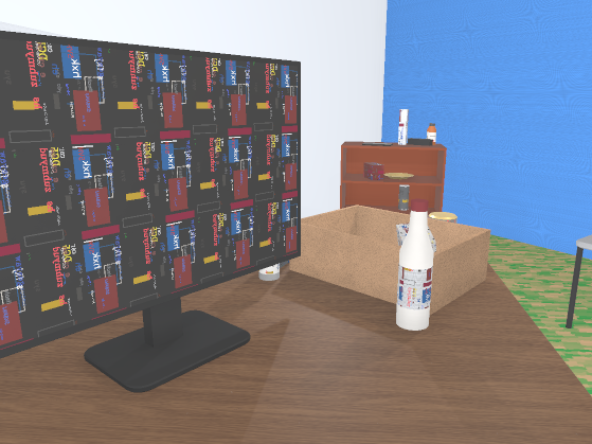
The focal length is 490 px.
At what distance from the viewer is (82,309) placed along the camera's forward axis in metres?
0.693

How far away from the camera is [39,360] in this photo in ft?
2.580

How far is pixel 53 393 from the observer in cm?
69.9

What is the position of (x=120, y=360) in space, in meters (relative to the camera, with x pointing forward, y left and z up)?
(0.761, 0.264, -0.210)

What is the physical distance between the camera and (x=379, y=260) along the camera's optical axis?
3.234ft

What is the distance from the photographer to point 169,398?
26.74 inches

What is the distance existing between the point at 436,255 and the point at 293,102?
394mm

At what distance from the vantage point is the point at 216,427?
617 millimetres

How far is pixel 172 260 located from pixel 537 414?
1.873 ft

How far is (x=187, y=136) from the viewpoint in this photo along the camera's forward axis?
0.769 m

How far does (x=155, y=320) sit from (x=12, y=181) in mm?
299

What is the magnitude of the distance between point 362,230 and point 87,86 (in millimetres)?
831

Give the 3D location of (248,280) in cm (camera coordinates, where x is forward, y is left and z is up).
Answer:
(111.5, 10.5, -13.1)

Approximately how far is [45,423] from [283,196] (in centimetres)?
51.9

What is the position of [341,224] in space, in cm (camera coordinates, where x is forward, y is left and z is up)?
(128.1, -12.2, -0.5)

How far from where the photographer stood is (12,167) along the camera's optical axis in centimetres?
60.2

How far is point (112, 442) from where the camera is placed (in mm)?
597
